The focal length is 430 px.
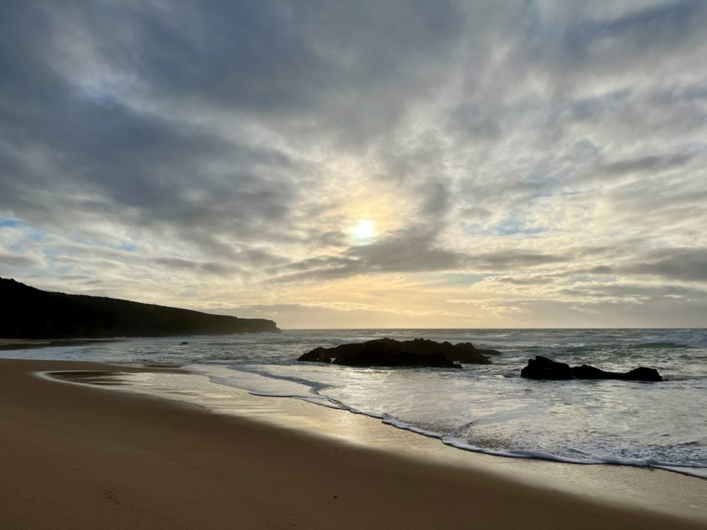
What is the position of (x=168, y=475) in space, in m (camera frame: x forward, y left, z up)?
(4.71, 2.01, -2.29)

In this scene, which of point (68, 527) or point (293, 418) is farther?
point (293, 418)

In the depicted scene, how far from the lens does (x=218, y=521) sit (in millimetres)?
3568

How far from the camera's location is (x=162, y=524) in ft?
11.0

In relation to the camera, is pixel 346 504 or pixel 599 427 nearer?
pixel 346 504

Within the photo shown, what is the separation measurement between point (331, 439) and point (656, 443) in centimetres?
544

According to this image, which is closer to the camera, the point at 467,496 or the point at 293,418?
the point at 467,496

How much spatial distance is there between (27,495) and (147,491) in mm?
917

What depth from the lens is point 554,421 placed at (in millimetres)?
8969

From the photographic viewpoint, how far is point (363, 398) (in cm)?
1243

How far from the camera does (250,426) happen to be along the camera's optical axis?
826cm

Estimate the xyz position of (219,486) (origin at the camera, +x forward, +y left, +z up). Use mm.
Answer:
(4574, 1414, -2331)

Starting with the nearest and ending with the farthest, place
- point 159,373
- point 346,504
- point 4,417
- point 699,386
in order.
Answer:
point 346,504 → point 4,417 → point 699,386 → point 159,373

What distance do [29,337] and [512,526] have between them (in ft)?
287

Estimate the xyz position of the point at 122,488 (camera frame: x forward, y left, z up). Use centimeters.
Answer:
(402, 214, -207)

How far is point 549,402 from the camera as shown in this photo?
11570 mm

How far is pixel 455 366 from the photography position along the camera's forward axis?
23750 millimetres

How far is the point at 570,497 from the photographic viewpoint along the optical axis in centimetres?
486

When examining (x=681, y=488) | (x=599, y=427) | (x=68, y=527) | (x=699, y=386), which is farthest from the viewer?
(x=699, y=386)

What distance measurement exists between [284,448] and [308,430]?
52.8 inches

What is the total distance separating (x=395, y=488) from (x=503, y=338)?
210ft

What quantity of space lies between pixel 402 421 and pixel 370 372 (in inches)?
508

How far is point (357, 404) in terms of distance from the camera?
11.4 metres
